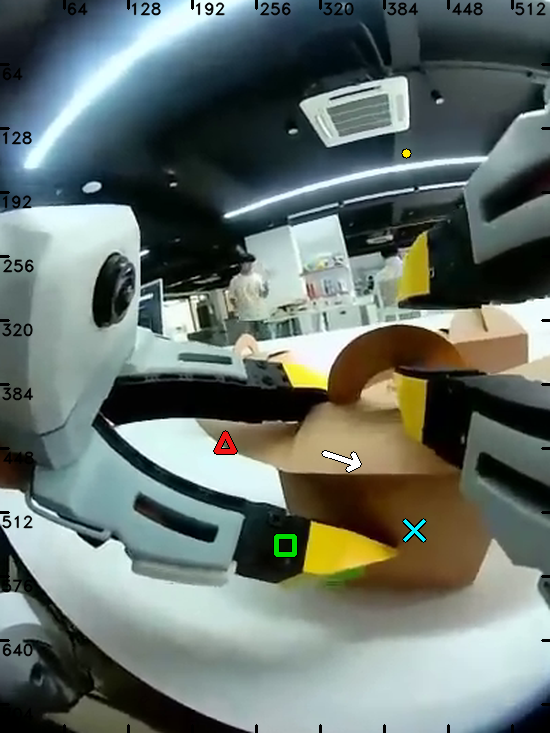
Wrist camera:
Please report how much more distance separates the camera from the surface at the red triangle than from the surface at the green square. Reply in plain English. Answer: The extra depth of the surface at the red triangle over the surface at the green square is 2.4 in.
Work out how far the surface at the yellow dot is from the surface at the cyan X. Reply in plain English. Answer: The Euclidean distance from the surface at the yellow dot to the surface at the cyan X measures 157.4 in.
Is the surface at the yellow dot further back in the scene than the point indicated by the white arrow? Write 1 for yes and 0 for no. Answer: 1
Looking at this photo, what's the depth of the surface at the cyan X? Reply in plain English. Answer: Looking through the camera, the surface at the cyan X is about 3.7 in away.
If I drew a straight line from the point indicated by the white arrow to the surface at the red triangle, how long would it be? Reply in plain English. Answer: From the point indicated by the white arrow to the surface at the red triangle it is 2.6 in.
